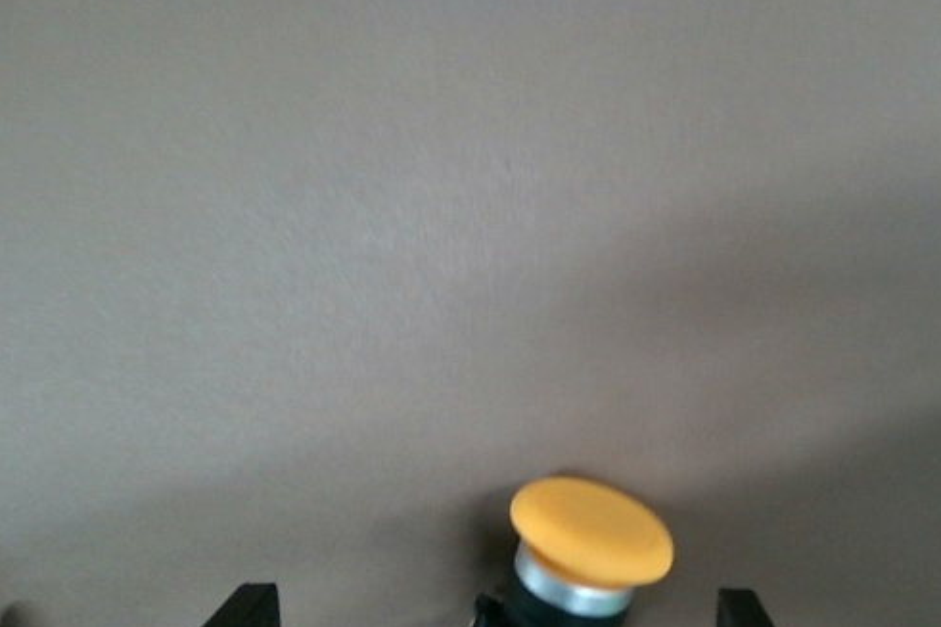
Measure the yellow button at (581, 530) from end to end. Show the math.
Physical span ≈ 3.9 cm
Edge pixels: (510, 507), (672, 561)
Span in pixels = √((672 − 510)² + (561 − 507)²) = 171 px
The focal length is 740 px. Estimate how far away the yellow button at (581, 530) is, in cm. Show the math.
Depth = focal length × physical span ÷ span in pixels = 740 × 3.9 ÷ 171 = 16.9 cm
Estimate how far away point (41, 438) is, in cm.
20.9
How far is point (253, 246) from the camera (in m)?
0.195
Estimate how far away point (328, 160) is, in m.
0.190
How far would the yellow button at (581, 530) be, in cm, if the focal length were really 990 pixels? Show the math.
Depth = focal length × physical span ÷ span in pixels = 990 × 3.9 ÷ 171 = 22.6 cm
